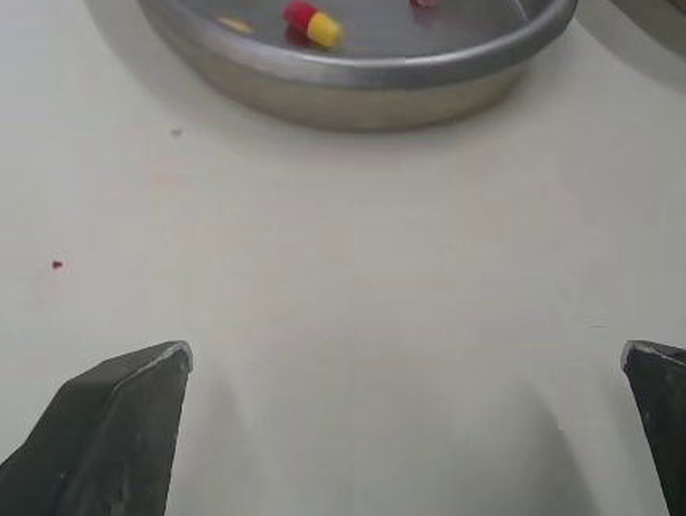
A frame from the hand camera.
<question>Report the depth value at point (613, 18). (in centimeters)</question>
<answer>17.7 centimeters</answer>
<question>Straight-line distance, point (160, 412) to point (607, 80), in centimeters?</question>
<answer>13.7 centimeters</answer>
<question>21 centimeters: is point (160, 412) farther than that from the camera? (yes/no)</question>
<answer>no</answer>
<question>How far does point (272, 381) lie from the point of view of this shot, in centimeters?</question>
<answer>11.4 centimeters</answer>
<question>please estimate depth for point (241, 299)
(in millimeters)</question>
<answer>122 millimeters</answer>
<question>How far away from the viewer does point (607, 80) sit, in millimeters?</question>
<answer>163 millimeters</answer>
